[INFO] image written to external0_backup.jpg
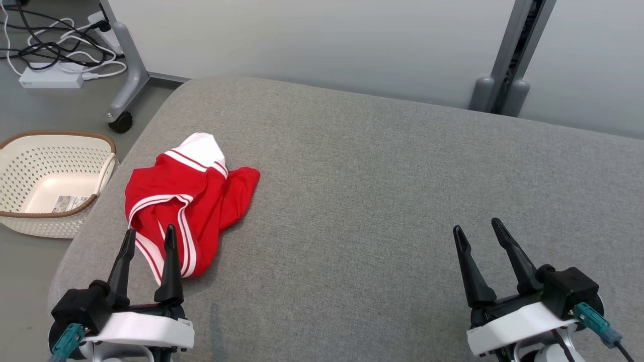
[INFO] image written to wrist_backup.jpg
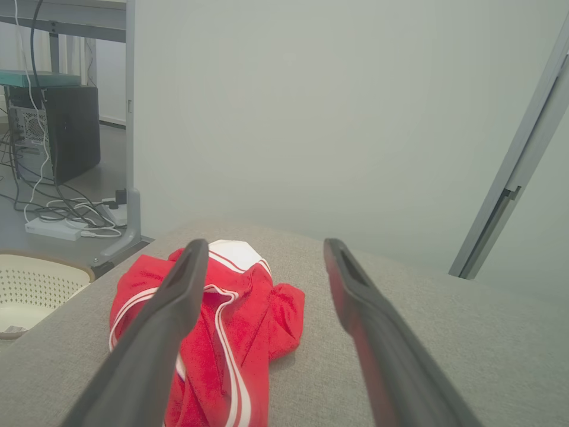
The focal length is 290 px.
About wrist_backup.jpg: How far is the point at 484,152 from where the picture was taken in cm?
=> Estimated at 66.5 centimeters.
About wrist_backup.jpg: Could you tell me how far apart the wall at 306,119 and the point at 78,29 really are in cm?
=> Roughly 95.4 centimeters.
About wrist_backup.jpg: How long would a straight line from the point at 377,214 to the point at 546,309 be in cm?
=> Looks like 39.0 centimeters.
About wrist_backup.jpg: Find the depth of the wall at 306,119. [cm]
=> Estimated at 72.7 centimeters.
